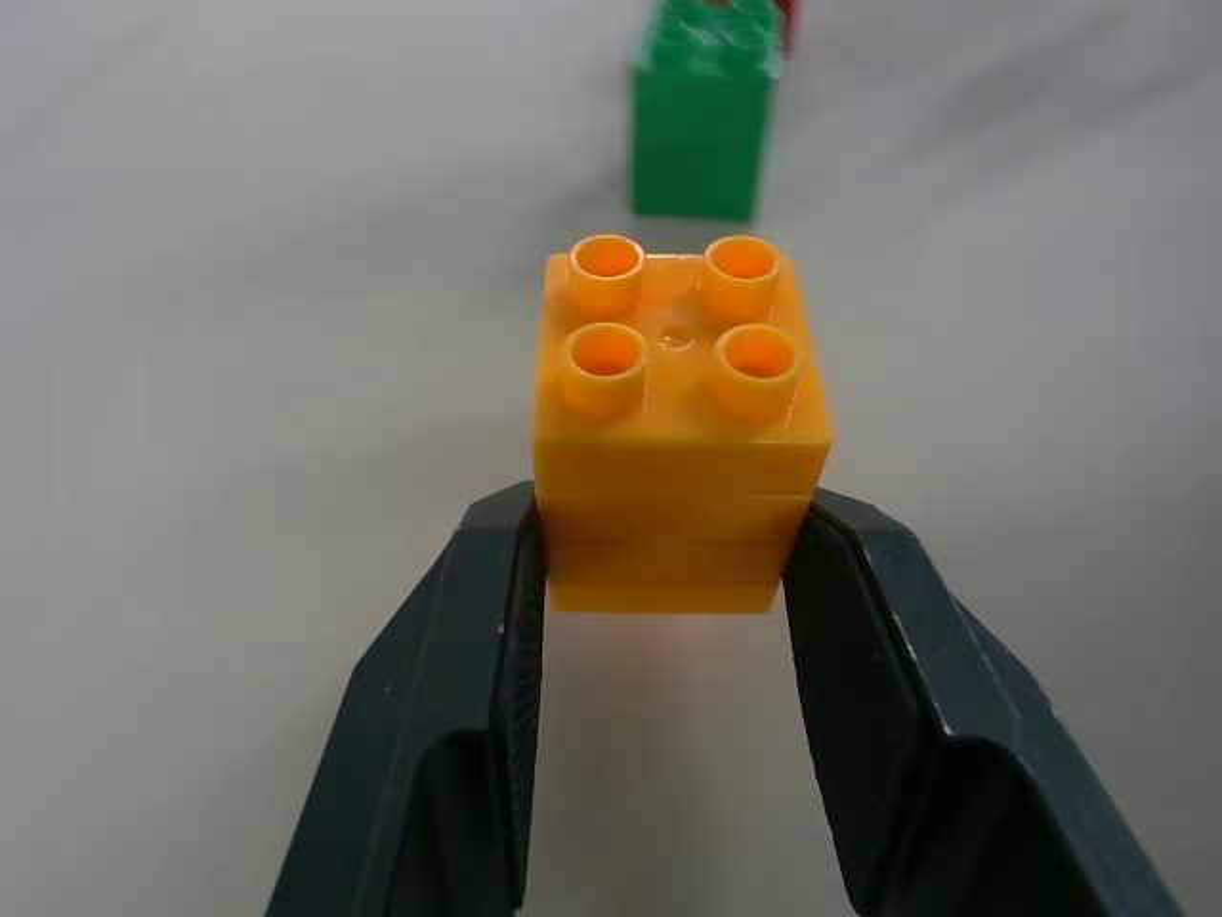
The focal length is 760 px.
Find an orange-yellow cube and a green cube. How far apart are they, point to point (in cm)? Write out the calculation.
Orange-yellow cube: at (684, 425), depth ≈ 8.2 cm
Green cube: at (707, 67), depth ≈ 16.9 cm
Gap in the image plane ≈ 8.6 cm
Depth gap = 16.9 - 8.2 = 8.7 cm
Straight-line distance = √(gap in the image plane² + depth gap²) = √(8.6² + 8.7²) = 12.2 cm
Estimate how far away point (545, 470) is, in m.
0.086
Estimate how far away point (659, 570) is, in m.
0.096
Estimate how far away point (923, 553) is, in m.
0.076
